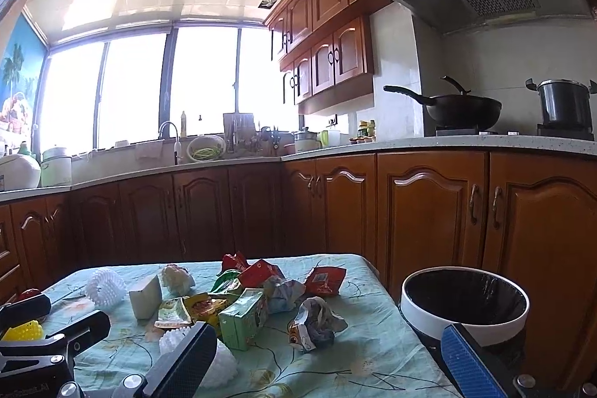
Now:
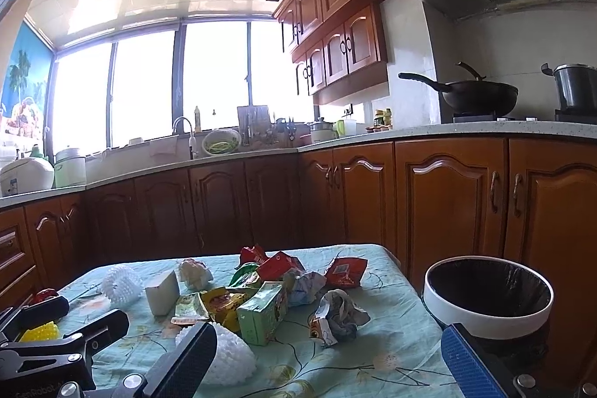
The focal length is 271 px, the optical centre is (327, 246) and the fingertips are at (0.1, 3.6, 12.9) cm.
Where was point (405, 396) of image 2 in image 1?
out of view
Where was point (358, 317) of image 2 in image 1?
[336, 324]
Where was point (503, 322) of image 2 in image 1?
[481, 330]
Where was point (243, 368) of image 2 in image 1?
[225, 371]
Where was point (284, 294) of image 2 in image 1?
[265, 300]
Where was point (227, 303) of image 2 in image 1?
[209, 308]
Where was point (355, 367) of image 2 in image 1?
[333, 371]
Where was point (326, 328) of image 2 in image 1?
[304, 334]
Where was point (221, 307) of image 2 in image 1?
[203, 312]
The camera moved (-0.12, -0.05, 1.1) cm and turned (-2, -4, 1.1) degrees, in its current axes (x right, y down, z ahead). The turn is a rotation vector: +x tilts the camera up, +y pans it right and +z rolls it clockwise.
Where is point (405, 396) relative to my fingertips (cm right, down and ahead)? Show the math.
Same point in image 1: out of view, so can't triangulate
Estimated depth ≈ 20.0 cm
Right of the camera ≈ 6.7 cm
Down from the camera ≈ 13.0 cm
From the fingertips = (right, down, depth) - fingertips = (6.7, 13.0, 20.0) - (0.1, 3.6, 12.9) = (6.6, 9.4, 7.1) cm
Between the fingers? no
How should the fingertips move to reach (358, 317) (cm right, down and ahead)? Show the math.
Same point in image 1: (336, 324)
Lens distortion: small
With the camera's turn undone = (336, 324) rotated by (2, 4, -1.1) degrees = (356, 314)
Disparity in y = 314 - 317 = -3 px, too small to triangulate
Estimated depth ≈ 27.8 cm
Right of the camera ≈ 3.3 cm
Down from the camera ≈ 7.5 cm
From the fingertips = (right, down, depth) - fingertips = (3.3, 7.5, 27.8) - (0.1, 3.6, 12.9) = (3.2, 3.9, 14.9) cm
Between the fingers? no
